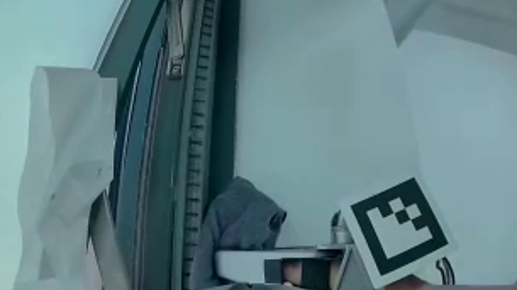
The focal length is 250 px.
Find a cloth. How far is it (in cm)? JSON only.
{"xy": [243, 217], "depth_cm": 24.4}
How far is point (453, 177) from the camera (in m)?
1.201
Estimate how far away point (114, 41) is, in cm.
28.7
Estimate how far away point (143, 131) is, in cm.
30.9
